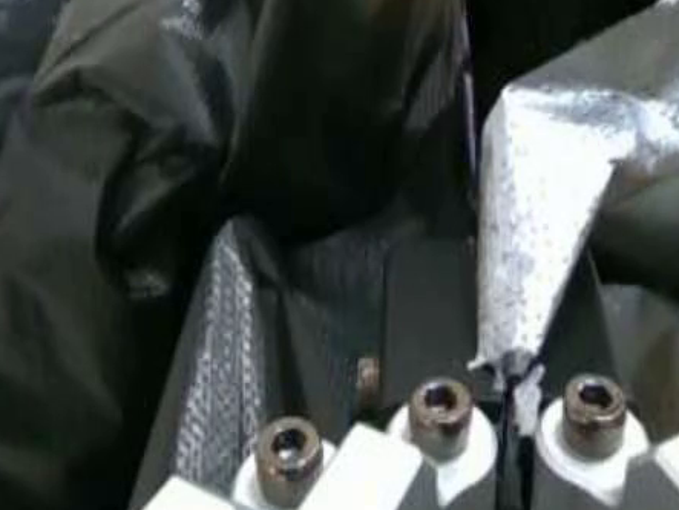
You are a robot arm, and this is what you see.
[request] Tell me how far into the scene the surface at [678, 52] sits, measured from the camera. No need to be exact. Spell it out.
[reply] Five inches
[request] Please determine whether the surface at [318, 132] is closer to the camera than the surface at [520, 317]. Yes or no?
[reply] No
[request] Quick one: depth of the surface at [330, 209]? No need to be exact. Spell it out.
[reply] Six inches
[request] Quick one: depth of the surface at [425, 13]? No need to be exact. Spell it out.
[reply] Six inches
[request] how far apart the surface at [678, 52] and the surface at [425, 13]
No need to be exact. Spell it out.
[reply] Two inches
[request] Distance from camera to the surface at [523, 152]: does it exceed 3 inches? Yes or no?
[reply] Yes
